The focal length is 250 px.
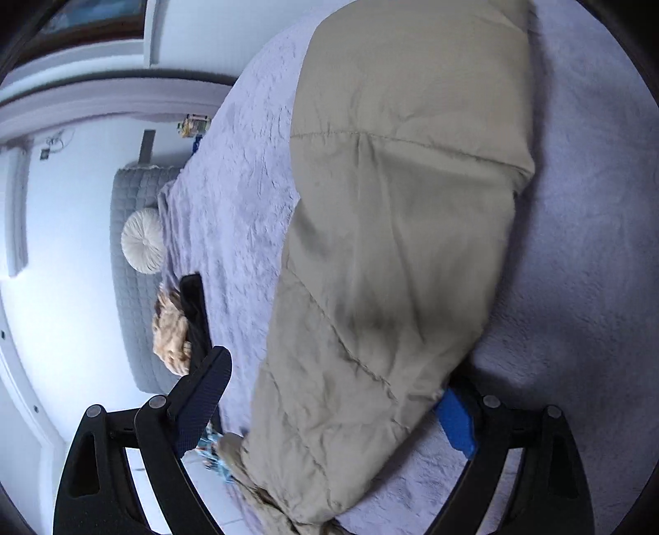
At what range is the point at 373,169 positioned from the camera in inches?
3.91

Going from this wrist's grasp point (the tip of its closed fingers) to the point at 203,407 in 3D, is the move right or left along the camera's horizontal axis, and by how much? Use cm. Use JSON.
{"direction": "left", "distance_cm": 4.3}

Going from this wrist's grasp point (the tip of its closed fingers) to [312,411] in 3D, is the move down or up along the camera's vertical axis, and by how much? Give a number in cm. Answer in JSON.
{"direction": "down", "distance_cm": 4.6}

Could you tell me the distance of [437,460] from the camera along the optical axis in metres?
0.087

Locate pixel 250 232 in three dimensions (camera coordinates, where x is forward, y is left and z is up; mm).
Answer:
(253, 75, 50)

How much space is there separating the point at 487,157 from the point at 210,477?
2695 mm

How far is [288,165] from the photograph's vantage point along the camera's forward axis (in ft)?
0.588

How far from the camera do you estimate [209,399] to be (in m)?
0.078

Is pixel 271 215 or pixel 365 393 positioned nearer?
pixel 365 393

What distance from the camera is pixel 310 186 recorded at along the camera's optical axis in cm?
14.3

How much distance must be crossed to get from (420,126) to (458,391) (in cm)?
9.9

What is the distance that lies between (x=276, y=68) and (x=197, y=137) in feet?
5.731

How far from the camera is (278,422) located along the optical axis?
0.636 ft

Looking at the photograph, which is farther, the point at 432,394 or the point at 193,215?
the point at 193,215

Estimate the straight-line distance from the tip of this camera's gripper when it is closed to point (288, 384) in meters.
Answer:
0.062

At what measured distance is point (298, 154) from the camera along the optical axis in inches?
5.82

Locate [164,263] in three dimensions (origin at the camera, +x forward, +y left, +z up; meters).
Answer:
(1.103, 0.802, 0.089)

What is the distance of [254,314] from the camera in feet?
0.880

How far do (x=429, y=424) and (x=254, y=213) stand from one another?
0.229 metres

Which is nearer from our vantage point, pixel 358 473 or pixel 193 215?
pixel 358 473

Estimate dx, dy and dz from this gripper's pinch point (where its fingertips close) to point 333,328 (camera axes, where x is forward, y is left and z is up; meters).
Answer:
(0.004, -0.005, 0.011)

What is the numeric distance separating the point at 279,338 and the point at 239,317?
0.160 meters

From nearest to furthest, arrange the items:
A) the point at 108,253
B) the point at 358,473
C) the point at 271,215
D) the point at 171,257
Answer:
the point at 358,473, the point at 271,215, the point at 171,257, the point at 108,253

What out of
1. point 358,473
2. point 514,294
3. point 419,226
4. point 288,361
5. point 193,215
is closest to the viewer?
point 514,294

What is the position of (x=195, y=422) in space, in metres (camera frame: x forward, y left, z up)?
(0.066, 0.042, -0.046)

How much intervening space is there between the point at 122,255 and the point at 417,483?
5.879ft

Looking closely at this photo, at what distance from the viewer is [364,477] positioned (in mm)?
106
